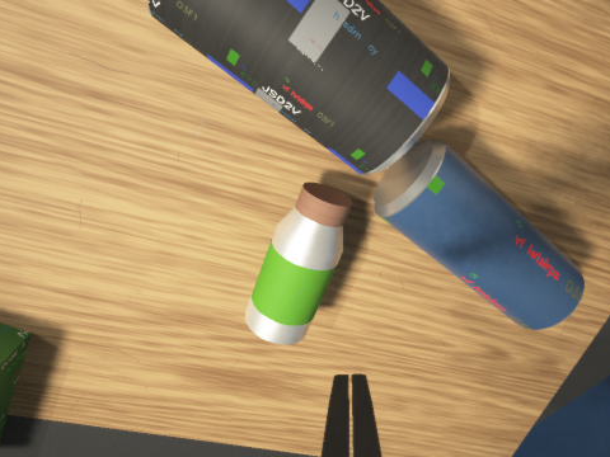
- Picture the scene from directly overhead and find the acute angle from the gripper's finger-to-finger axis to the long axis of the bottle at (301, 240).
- approximately 67°
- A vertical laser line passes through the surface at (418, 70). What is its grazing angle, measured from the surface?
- approximately 52°
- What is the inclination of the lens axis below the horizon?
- approximately 66°
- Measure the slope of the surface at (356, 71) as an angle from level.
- approximately 6°
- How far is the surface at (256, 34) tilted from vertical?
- approximately 72°
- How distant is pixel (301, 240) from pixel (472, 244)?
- approximately 4 in
